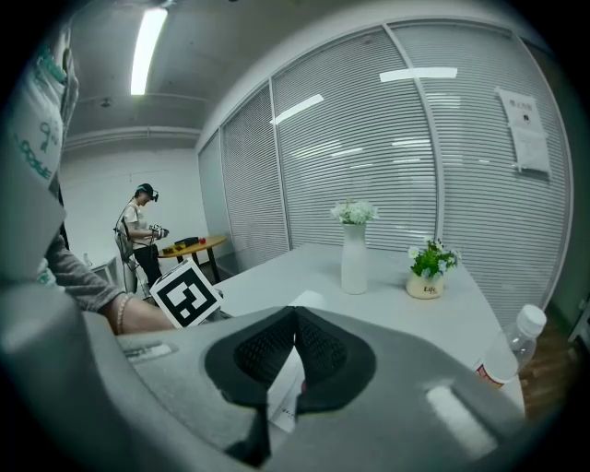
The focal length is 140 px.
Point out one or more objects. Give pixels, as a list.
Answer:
- book (288, 396)
- person (143, 235)

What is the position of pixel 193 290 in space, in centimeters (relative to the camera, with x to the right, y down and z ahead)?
(-11.9, 6.5, 13.4)

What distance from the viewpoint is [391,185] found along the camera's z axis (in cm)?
70.5

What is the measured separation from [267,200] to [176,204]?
7.619 ft

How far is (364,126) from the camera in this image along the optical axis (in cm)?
69.6

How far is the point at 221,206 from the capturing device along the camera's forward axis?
2.050 m

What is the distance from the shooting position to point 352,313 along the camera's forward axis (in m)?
0.351

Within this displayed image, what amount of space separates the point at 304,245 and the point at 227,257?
5.930ft

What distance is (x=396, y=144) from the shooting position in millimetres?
618

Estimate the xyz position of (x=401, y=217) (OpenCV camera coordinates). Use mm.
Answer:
(630, -110, 709)

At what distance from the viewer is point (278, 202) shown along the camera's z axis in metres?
1.279

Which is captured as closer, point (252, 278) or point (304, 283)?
point (304, 283)

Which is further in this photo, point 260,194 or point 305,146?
point 260,194

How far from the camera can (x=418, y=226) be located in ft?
2.156

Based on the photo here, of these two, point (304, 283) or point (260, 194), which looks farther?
point (260, 194)

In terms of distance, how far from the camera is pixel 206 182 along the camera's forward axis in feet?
7.528

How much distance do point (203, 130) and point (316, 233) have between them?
3.011 m

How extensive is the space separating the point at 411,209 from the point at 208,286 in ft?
3.139
